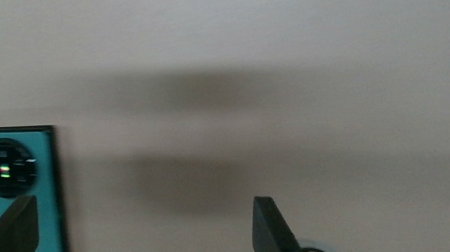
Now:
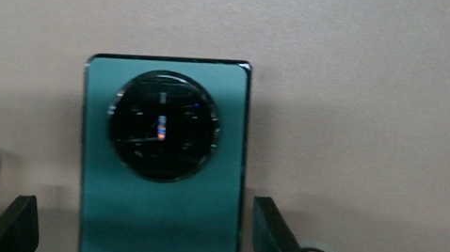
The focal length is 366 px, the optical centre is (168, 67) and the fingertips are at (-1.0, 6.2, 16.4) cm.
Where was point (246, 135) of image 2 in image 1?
[55, 169]
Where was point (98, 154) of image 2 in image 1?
out of view
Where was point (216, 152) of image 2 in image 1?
[37, 180]
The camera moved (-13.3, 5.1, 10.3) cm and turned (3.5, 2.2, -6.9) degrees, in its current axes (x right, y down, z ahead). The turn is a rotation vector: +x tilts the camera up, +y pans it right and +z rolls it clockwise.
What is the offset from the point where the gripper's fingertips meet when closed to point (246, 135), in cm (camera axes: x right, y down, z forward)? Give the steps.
Same point in image 1: (55, 169)
Lens distortion: small
With the camera's turn undone = (55, 169) rotated by (-3.5, -2.2, 6.9) degrees = (24, 179)
Disparity in x = 24 - 246 = -222 px
Pixels from centre = 24 - 168 = -144 px
Depth = (focal length · move right - pixels from centre · move ahead) / disparity = (366 · (-13.3) - (-144) · 10.3) / (-222) = (-4867.8 - (-1483.2)) / (-222) = -3384.6 / (-222) = 15.2 cm
Right of the camera = (x - centre x) · depth / focal length = (246 - 168) · 15.2 / 366 = 3.2 cm
Down from the camera = (y - centre y) · depth / focal length = (135 - 67) · 15.2 / 366 = 2.8 cm
Offset = (right, down, depth) - fingertips = (3.2, 2.8, 15.2) - (-1.0, 6.2, 16.4) = (4.2, -3.4, -1.2) cm
Is that point where the fingertips would close? no
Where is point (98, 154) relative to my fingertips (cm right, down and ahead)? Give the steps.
Same point in image 1: out of view, so can't triangulate
Depth by eye ≈ 15.6 cm
Right of the camera = (x - centre x) · depth / focal length = (98 - 168) · 15.6 / 366 = -3.0 cm
Down from the camera = (y - centre y) · depth / focal length = (154 - 67) · 15.6 / 366 = 3.7 cm
Offset = (right, down, depth) - fingertips = (-3.0, 3.7, 15.6) - (-1.0, 6.2, 16.4) = (-2.0, -2.5, -0.8) cm
Is that point where the fingertips would close? no
